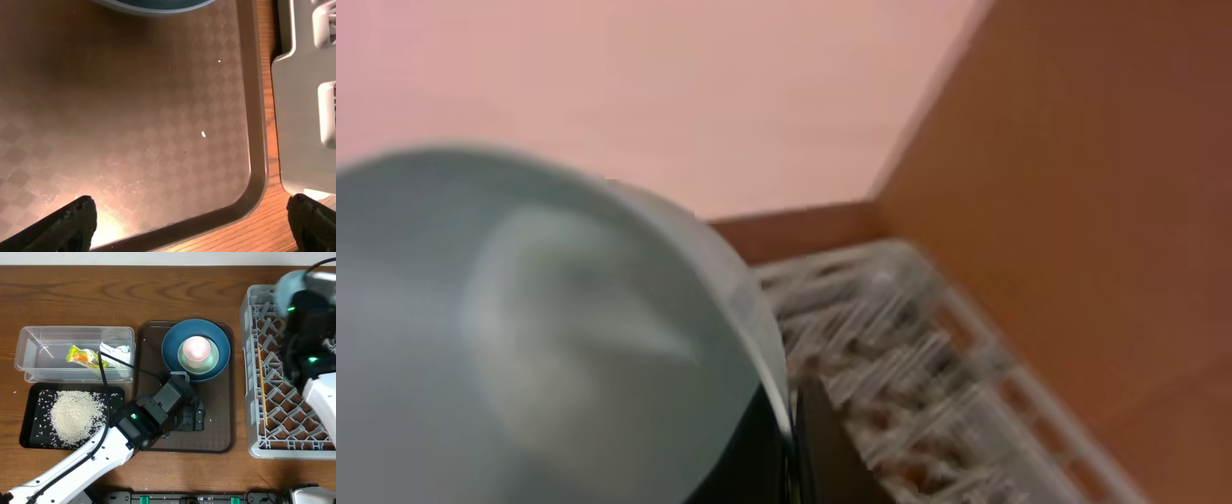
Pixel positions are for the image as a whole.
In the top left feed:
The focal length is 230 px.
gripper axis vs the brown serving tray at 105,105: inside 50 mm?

no

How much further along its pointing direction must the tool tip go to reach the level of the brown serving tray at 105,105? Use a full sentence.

The approach-axis offset between the TCP and the brown serving tray at 105,105 is 11.3 cm.

